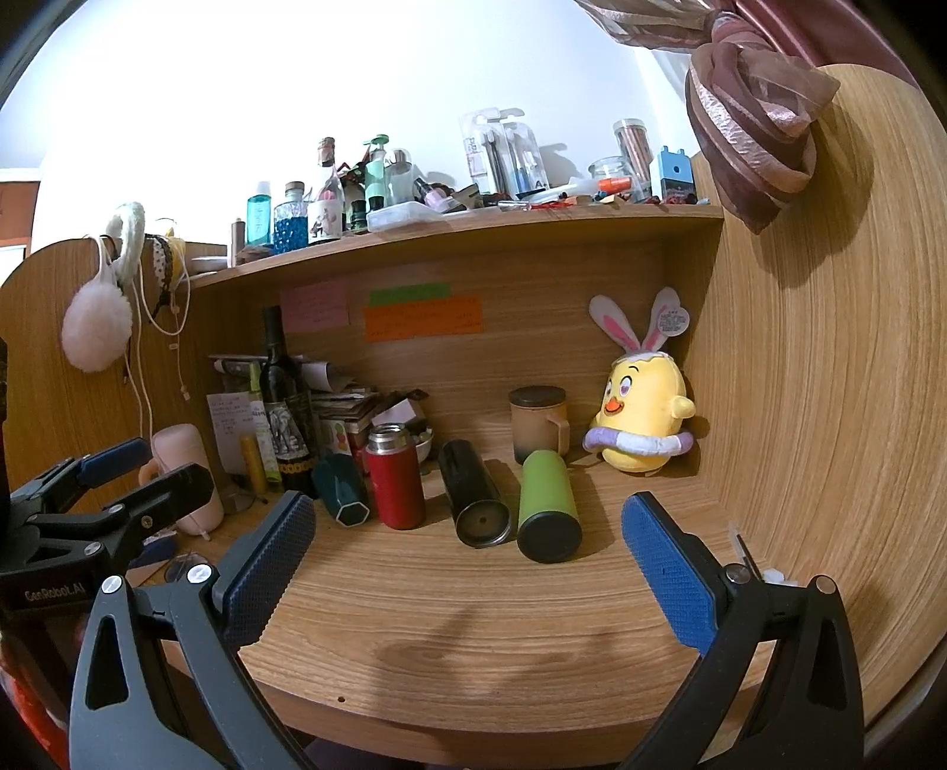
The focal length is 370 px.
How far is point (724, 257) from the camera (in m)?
0.33
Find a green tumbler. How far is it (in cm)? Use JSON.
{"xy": [550, 531], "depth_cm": 34.1}
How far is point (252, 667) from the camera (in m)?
0.21
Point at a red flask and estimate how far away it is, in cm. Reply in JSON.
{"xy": [389, 453], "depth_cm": 41.0}
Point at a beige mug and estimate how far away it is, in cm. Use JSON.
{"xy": [537, 407], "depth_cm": 53.1}
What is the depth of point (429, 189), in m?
0.48
